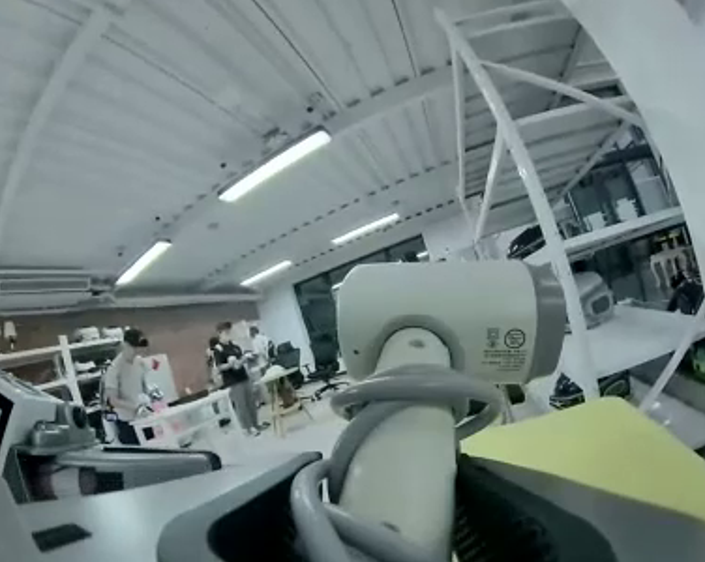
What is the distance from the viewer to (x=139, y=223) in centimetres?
308.9

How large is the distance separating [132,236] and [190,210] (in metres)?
0.908

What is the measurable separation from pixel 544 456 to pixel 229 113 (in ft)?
9.249

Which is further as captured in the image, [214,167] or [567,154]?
[214,167]

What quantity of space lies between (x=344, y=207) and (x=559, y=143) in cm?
384.6

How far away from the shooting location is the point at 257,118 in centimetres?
233.4

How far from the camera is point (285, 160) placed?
2435 millimetres

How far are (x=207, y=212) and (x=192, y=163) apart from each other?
75.1 cm

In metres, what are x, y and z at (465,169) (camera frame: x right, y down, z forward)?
(0.830, -0.857, 1.986)

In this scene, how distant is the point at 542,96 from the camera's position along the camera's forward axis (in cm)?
123.7

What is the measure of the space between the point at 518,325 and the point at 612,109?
1072 mm

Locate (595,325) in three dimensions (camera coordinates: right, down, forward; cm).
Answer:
(114.9, 18.2, 105.7)

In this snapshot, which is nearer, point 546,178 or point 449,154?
point 546,178

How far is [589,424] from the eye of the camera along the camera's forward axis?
14.94 inches

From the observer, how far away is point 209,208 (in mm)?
3169

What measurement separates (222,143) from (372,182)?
223.7 cm

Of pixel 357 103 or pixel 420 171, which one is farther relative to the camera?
pixel 420 171

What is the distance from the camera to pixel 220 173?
2.879 m

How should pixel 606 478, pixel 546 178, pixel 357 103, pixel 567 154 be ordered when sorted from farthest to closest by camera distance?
pixel 357 103
pixel 546 178
pixel 567 154
pixel 606 478

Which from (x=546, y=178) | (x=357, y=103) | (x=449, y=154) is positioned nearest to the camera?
(x=546, y=178)

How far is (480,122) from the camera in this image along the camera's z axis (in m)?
1.444

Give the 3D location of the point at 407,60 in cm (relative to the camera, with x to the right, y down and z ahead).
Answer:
(41.5, -186.8, 208.7)

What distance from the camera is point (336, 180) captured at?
379.3cm
